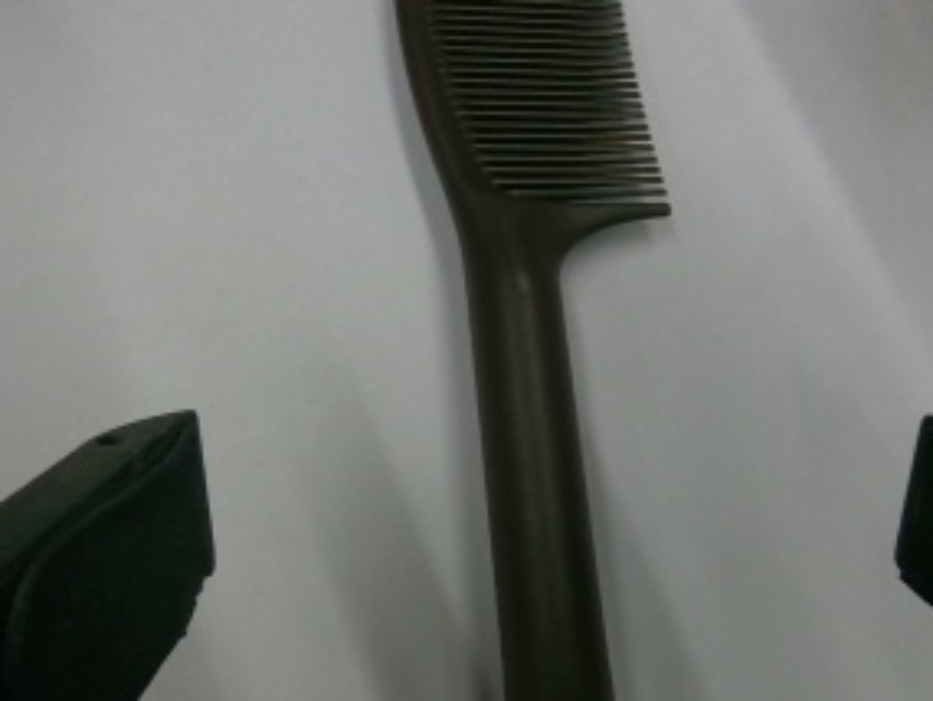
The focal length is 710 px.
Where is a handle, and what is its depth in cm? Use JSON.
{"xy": [558, 696], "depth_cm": 12.4}
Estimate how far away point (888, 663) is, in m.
0.141
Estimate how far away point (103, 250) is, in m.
0.146
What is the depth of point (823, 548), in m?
0.145
